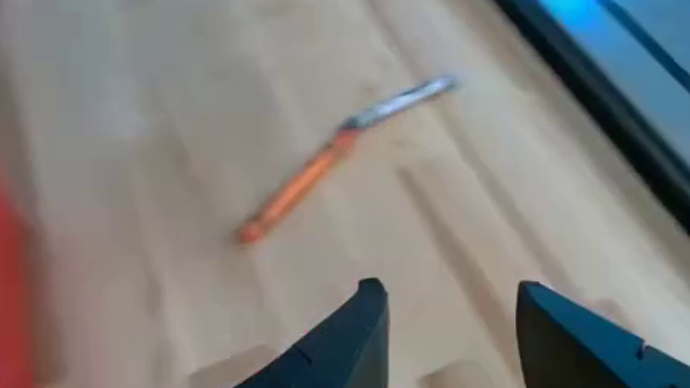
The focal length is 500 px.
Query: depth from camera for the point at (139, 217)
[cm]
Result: 27.1 cm
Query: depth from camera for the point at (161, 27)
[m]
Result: 0.354 m
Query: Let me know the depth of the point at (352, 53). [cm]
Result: 34.6 cm
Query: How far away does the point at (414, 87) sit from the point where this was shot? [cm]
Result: 33.1 cm
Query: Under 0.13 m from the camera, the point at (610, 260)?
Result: no
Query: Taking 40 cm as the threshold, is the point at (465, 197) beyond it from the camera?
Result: no
